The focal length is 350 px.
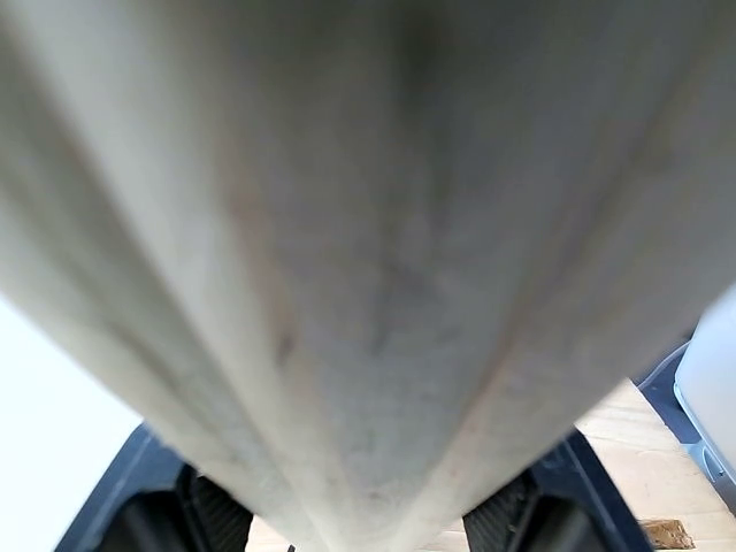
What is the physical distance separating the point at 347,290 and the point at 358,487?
5.1 centimetres

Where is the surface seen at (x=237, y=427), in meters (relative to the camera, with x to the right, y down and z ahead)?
(-0.024, 0.023, 0.064)

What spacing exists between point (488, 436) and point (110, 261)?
0.229 feet

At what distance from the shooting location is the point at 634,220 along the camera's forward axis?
48 mm

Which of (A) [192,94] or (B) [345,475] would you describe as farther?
(B) [345,475]

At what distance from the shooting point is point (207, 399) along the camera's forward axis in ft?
0.200

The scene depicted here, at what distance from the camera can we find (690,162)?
0.157 ft

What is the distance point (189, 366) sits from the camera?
5.8 cm

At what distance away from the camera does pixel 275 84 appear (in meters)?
0.055

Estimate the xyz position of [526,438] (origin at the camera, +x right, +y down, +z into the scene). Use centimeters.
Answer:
(2.9, 2.6, 6.5)

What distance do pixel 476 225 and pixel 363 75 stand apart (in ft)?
0.154

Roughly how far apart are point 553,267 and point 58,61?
0.247 feet

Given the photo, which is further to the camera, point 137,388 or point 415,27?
point 415,27

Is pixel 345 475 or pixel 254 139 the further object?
pixel 345 475

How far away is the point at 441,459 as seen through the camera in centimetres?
6.9

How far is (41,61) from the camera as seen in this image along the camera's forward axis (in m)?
0.049

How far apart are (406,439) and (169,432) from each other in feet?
0.140

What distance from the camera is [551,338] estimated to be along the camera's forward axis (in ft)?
0.175

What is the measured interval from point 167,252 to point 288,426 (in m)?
0.035

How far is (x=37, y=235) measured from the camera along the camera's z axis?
75 mm

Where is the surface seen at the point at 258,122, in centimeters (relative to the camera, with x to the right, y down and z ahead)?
(-1.4, -2.3, 4.5)
